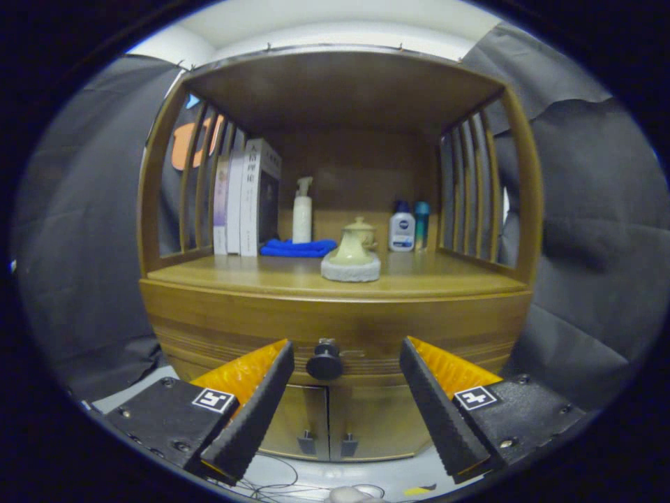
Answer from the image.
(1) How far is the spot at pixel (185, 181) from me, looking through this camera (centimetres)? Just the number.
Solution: 31.4
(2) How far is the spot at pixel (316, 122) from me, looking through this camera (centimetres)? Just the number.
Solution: 47.7
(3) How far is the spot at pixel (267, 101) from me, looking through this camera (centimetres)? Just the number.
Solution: 35.1
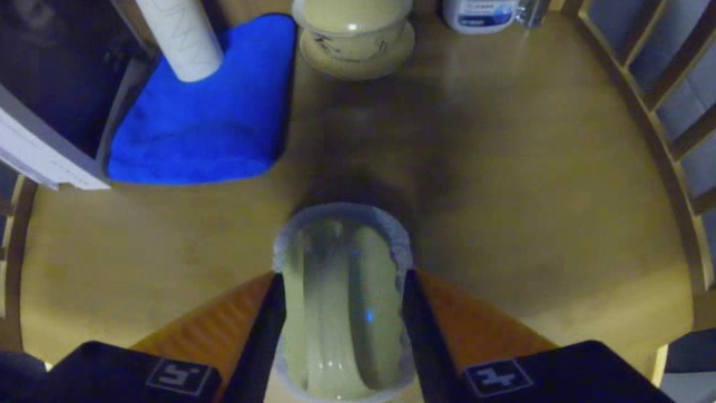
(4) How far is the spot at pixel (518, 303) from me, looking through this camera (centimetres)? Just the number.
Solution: 17.9
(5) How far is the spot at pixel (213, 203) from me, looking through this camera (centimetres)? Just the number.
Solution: 21.7
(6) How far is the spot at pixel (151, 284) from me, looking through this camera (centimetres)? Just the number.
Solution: 19.8
